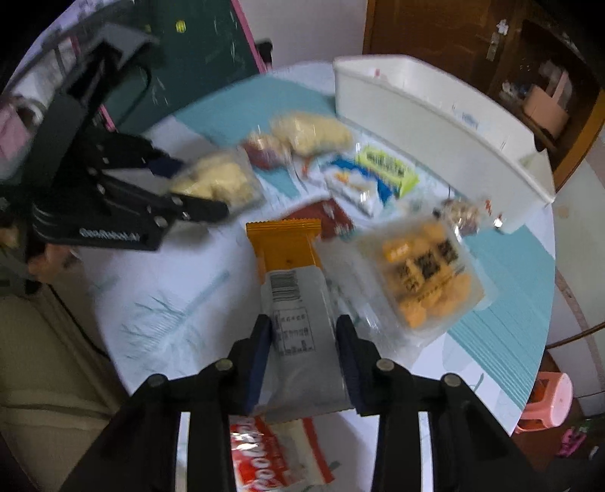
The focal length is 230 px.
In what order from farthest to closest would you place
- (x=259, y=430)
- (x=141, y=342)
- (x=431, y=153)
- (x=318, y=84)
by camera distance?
(x=318, y=84), (x=431, y=153), (x=141, y=342), (x=259, y=430)

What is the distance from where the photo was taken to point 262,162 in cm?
20.9

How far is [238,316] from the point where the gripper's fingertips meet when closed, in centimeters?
6.0

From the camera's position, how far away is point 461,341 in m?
0.151

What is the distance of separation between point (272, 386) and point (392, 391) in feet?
0.188

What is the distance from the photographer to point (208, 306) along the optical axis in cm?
16.6

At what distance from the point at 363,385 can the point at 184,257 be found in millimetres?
176

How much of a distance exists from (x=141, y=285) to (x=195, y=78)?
0.621 metres

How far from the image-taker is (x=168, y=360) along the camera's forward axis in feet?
0.474

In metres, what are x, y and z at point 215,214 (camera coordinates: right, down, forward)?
(-0.063, -0.033, 0.155)

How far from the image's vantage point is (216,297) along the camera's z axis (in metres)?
0.169

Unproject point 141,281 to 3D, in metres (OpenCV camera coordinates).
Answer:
(-0.149, 0.019, 0.173)

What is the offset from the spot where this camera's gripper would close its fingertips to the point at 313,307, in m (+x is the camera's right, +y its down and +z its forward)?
(0.004, -0.013, -0.012)

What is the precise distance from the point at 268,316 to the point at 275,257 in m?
0.040

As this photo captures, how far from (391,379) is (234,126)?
13.16 inches

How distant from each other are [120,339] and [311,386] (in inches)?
6.81

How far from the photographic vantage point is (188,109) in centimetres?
31.7

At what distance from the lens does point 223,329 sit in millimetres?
159

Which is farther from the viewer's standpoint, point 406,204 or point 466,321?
point 406,204

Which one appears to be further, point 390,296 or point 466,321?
point 466,321

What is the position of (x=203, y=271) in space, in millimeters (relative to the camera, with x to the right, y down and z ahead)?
(-83, 9, 179)

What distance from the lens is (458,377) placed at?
65 mm

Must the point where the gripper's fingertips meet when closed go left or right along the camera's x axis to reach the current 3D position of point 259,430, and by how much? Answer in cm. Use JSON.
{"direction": "left", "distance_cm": 2.9}

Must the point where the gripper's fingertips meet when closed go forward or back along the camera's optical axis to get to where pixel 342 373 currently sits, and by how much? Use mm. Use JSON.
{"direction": "back", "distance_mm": 33}

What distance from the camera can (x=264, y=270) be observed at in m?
0.133

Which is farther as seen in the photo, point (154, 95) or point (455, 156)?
point (154, 95)

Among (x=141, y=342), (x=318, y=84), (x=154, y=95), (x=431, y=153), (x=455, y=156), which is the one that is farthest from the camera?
(x=154, y=95)
